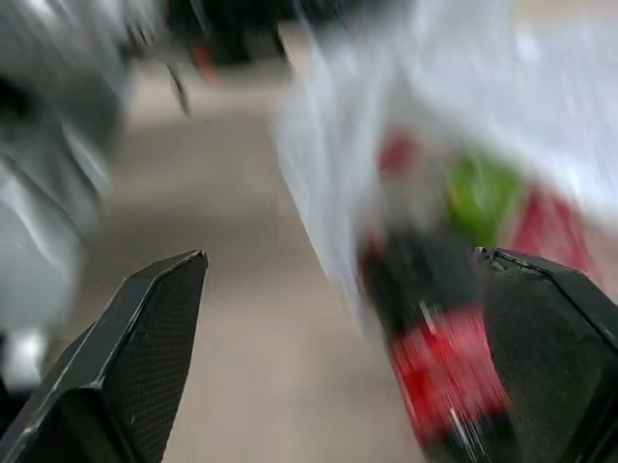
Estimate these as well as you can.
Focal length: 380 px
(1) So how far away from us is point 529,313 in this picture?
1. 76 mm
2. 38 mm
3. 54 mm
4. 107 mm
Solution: 1.
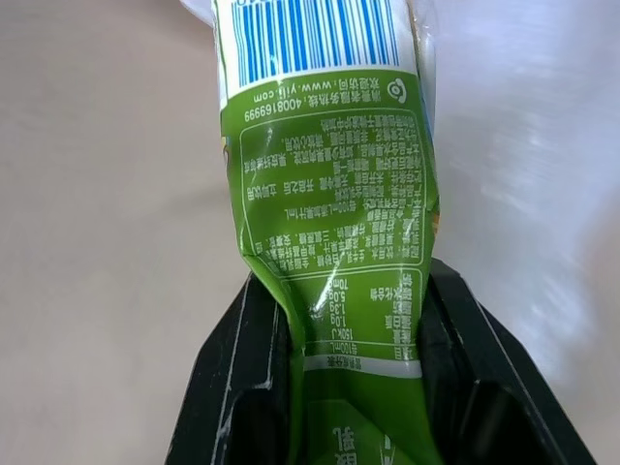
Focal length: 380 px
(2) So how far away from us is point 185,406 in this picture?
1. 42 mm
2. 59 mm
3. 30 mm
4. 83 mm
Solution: 2.
